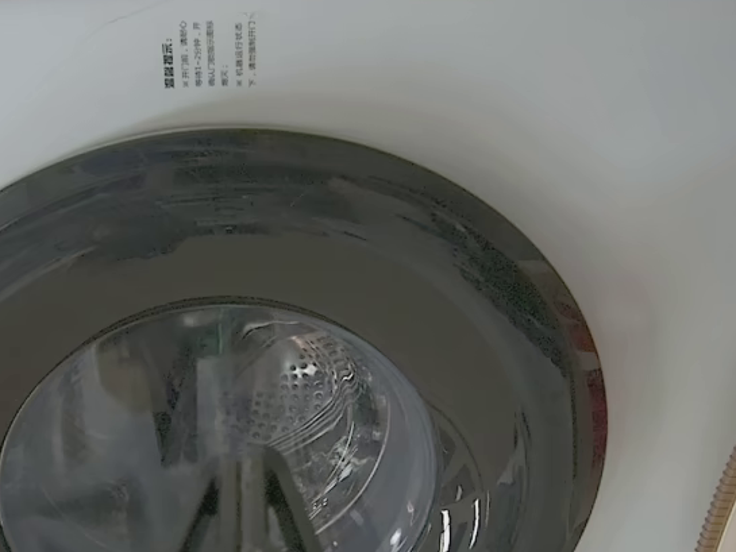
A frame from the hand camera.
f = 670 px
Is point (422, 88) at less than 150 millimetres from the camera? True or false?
False
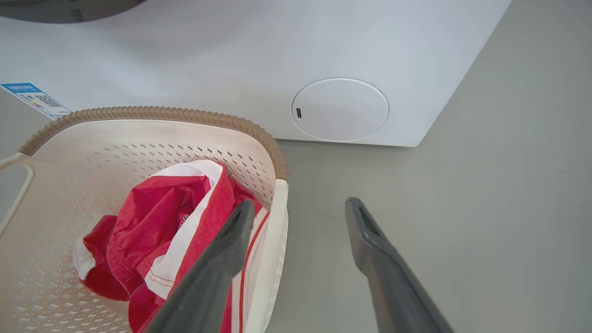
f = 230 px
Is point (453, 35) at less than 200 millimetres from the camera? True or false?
True
